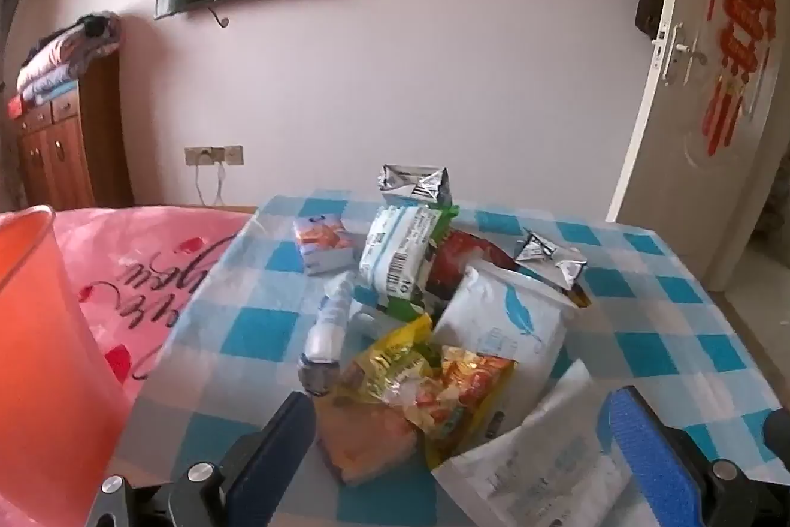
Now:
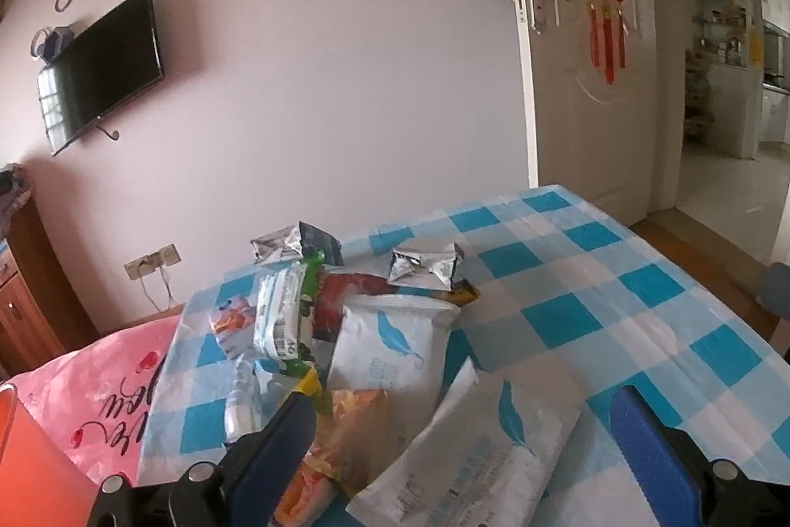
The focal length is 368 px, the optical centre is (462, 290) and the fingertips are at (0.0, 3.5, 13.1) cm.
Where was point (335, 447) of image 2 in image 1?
[447, 403]
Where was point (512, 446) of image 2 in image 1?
[600, 453]
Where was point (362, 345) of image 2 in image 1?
[484, 311]
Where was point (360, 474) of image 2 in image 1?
[453, 439]
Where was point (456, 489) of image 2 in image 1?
[546, 479]
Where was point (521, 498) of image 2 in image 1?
[597, 504]
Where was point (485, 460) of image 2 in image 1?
[576, 459]
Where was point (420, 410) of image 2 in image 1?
[528, 393]
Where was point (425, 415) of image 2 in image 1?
[531, 399]
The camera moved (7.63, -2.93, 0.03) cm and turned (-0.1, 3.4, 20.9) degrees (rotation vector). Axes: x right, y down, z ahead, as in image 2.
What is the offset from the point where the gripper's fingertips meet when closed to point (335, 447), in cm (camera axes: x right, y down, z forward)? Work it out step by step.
Same point in image 1: (447, 403)
Lens distortion: too large to triangulate
Estimated depth ~ 19.0 cm
Right of the camera ~ -7.3 cm
Down from the camera ~ 9.1 cm
Offset = (right, down, depth) - fingertips = (-7.3, 9.1, 19.0) - (0.0, 3.5, 13.1) = (-7.3, 5.6, 5.9) cm
Would the fingertips close on that exact spot? no
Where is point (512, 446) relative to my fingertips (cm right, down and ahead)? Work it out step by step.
Same point in image 1: (600, 453)
Lens distortion: too large to triangulate
Estimated depth ~ 21.3 cm
Right of the camera ~ 3.2 cm
Down from the camera ~ 9.7 cm
Offset = (right, down, depth) - fingertips = (3.2, 9.7, 21.3) - (0.0, 3.5, 13.1) = (3.2, 6.2, 8.2) cm
Would the fingertips close on that exact spot? no
